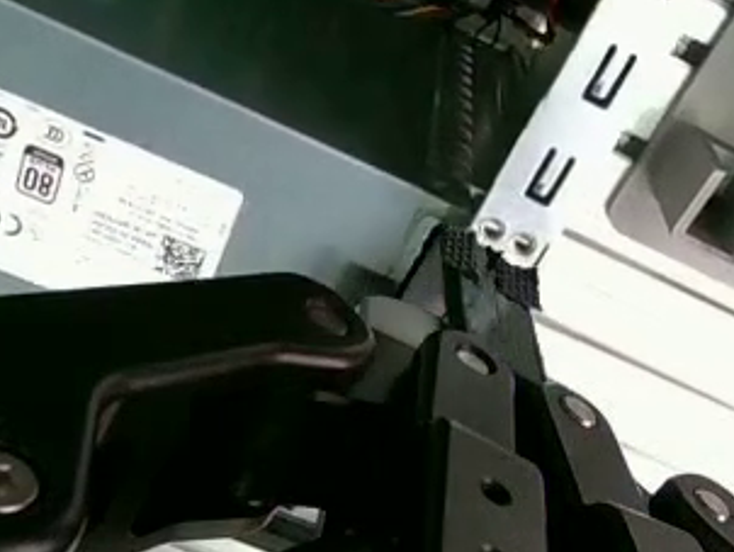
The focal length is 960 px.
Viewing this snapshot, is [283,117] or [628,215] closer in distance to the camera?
[283,117]

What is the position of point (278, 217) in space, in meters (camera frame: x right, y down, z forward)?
(-0.019, -0.012, 0.214)

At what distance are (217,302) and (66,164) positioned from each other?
12.1 cm

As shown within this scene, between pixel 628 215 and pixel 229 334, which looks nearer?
pixel 229 334

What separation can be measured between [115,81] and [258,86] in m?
0.031

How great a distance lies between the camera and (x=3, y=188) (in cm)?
21.7

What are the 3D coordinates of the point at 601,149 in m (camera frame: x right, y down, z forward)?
(0.045, -0.024, 0.184)

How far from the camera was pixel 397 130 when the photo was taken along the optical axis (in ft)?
0.760

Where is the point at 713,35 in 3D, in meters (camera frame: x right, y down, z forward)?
(0.122, -0.085, 0.340)

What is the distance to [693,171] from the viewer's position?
332mm

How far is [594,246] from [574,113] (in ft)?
0.684

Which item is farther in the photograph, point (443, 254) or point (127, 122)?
point (127, 122)

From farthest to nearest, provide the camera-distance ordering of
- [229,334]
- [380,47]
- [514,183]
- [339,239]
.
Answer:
[380,47]
[339,239]
[514,183]
[229,334]

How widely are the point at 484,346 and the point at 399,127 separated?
0.116m

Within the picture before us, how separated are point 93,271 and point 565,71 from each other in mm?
115

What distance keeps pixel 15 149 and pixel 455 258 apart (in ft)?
0.350

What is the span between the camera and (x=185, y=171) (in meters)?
0.211

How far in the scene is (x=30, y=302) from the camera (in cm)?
9.2

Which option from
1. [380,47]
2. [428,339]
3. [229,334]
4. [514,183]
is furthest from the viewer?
[380,47]

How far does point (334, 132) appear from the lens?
21.3 centimetres

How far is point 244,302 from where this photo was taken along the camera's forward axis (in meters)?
0.108

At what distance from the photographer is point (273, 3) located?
0.270 meters

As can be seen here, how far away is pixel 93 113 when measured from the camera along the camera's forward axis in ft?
0.680
